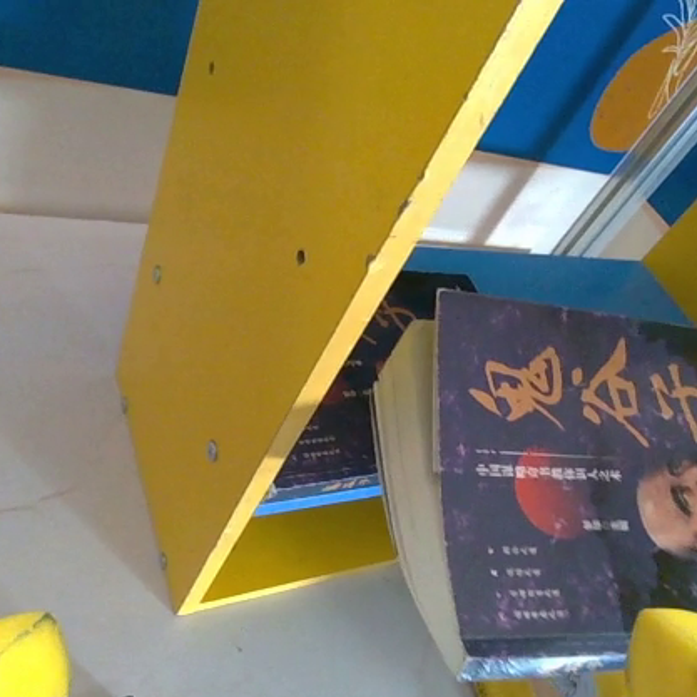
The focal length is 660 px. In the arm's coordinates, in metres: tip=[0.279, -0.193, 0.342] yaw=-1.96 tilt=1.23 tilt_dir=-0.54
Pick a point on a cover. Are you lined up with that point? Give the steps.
Cover: pixel (615, 450)
Where the gripper would land if lowered straight down: below the image
Offset right in the image: about 0.156 m
Offset up in the image: about 0.136 m
Image right, in the arm's axes = (cos(yaw), sin(yaw)) = (cos(-1.96), sin(-1.96)) = (-0.379, -0.925)
Image up, in the arm's axes = (-sin(yaw), cos(yaw)) = (0.925, -0.379)
Move = offset right * image right + offset up * image up = 0.156 * (-0.379, -0.925) + 0.136 * (0.925, -0.379) = (0.067, -0.196) m
Goal = tip + move = (0.279, -0.193) + (0.067, -0.196) = (0.346, -0.389) m
Length of the move = sqrt(0.067^2 + (-0.196)^2) = 0.207 m
Lined up (within 0.02 m)? 0.207 >= 0.02, so no
